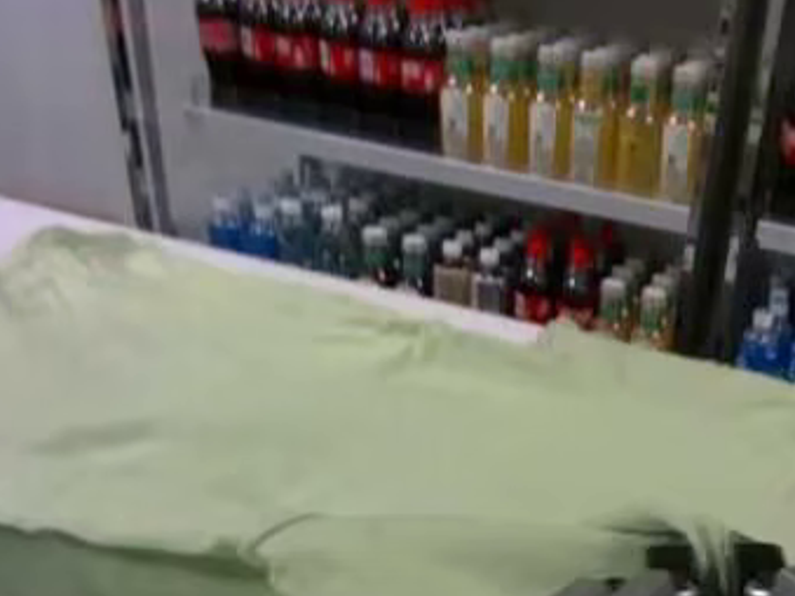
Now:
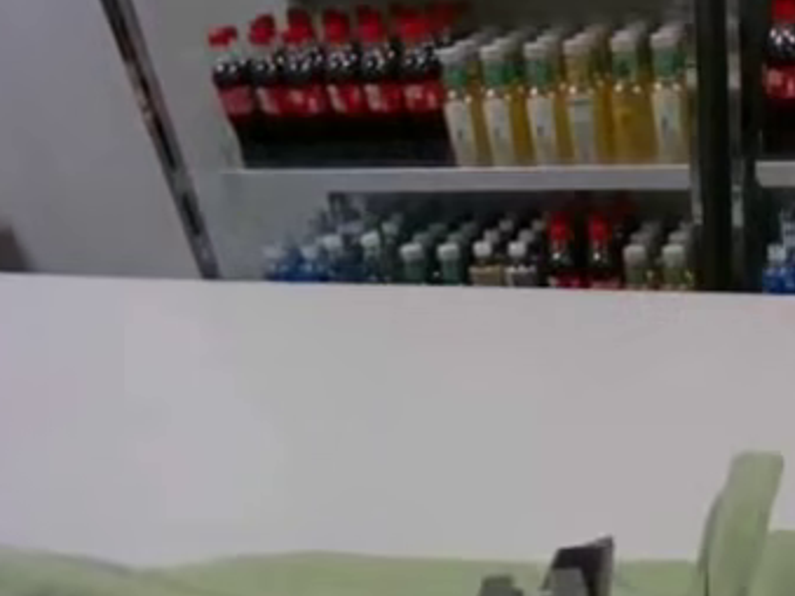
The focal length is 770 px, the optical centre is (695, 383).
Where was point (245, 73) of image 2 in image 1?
[232, 9]
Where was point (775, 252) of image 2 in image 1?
[760, 317]
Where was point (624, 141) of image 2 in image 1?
[626, 169]
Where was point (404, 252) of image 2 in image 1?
[366, 234]
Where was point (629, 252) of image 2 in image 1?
[607, 285]
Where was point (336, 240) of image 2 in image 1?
[295, 206]
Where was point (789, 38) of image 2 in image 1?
out of view
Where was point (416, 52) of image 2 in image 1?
[423, 28]
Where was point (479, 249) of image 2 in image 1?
[448, 249]
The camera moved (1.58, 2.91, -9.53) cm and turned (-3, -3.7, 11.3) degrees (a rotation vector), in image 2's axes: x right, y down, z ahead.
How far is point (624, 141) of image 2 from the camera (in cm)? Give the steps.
In image 1: (626, 169)
Lens distortion: small
Corrected for the turn = (626, 169) rotated by (3, 3.7, -11.3) degrees = (630, 140)
Shift in x = 630 - 624 = 6 px, too small to triangulate
Estimated depth ~ 129.7 cm
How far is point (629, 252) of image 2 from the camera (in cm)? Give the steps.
In image 1: (607, 285)
Lens distortion: small
Corrected for the turn = (607, 285) rotated by (3, 3.7, -11.3) degrees = (635, 259)
Shift in y = 259 - 252 = 7 px, too small to triangulate
Estimated depth ~ 136.8 cm
